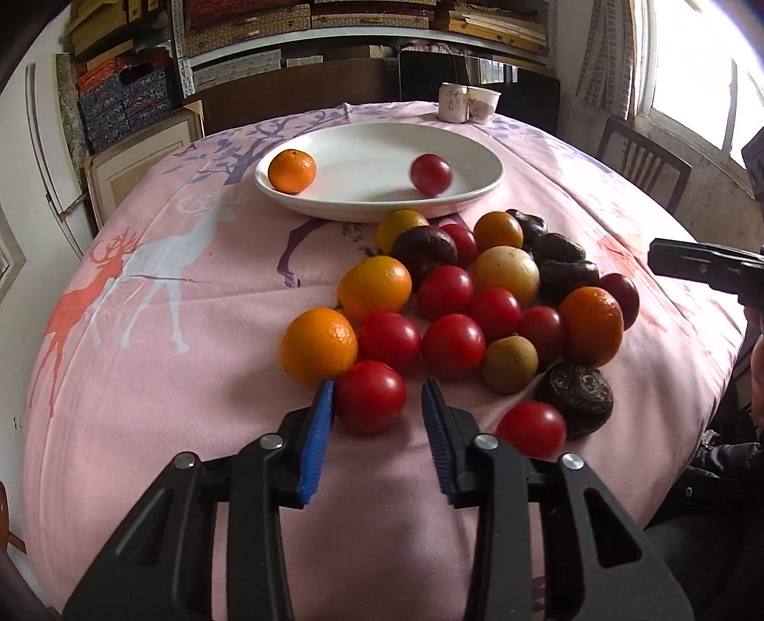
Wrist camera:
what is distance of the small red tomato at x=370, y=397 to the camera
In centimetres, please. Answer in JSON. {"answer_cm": 11.2}
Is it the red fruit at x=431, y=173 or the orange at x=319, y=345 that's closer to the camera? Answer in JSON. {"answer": "orange"}
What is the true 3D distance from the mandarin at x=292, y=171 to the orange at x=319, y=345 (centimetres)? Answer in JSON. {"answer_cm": 19.8}
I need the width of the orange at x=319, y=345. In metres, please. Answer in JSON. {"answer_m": 0.036}
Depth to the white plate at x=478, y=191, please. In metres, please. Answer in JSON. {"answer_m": 0.205}
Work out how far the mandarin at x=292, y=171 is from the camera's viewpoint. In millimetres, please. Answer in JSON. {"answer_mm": 243}
